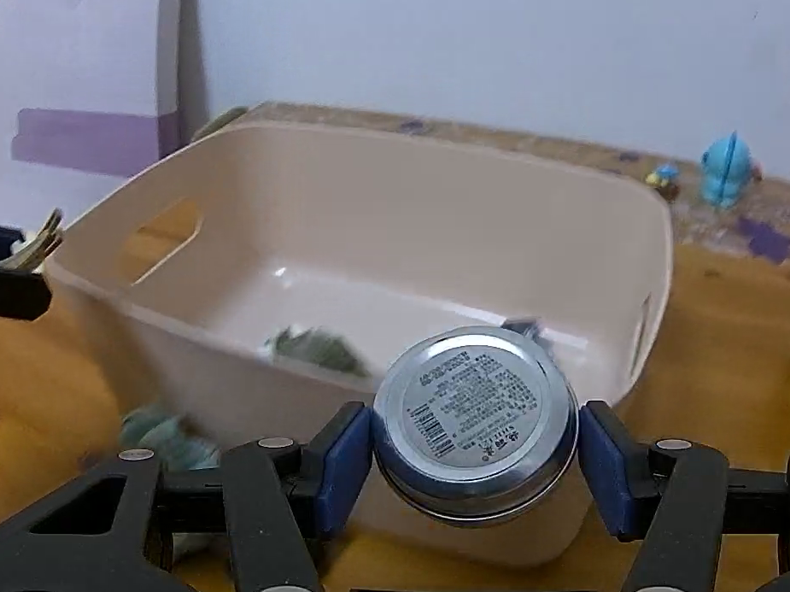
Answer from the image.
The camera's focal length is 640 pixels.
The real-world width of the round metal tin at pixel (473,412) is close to 4 centimetres.
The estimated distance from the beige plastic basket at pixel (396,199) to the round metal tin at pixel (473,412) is 30 centimetres.
